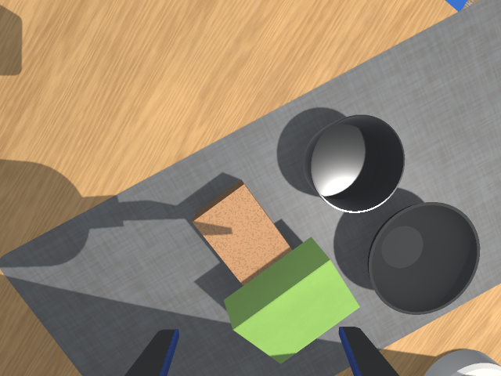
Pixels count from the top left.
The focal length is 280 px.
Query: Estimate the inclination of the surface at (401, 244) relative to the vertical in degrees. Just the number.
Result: 90
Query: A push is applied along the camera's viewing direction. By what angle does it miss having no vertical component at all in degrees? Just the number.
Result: 80
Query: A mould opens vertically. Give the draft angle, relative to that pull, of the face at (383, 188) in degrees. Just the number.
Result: 5
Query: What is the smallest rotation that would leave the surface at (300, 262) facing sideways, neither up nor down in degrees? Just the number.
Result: 24
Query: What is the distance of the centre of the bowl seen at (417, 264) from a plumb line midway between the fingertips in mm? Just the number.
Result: 145
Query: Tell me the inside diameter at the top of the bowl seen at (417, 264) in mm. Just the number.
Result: 89
